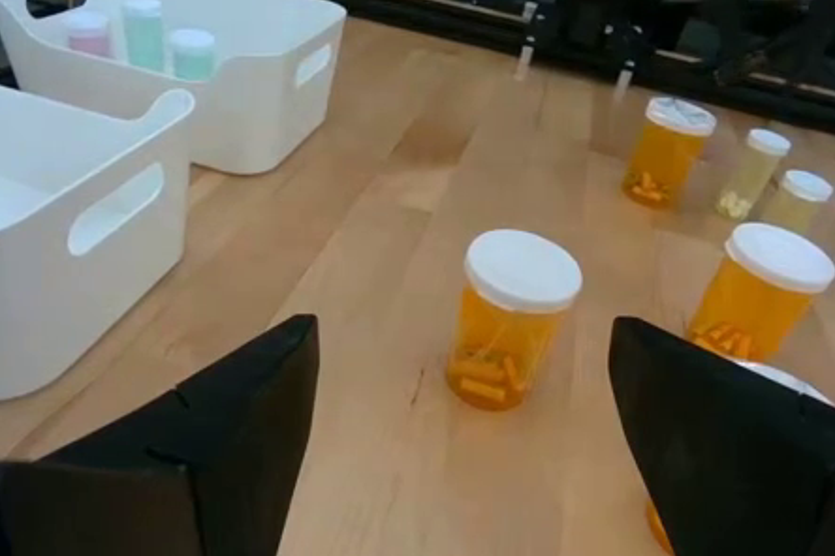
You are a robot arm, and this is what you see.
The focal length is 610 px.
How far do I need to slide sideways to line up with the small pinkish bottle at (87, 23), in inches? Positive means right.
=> -8.3
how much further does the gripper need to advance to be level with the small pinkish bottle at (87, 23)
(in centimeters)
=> 30.3
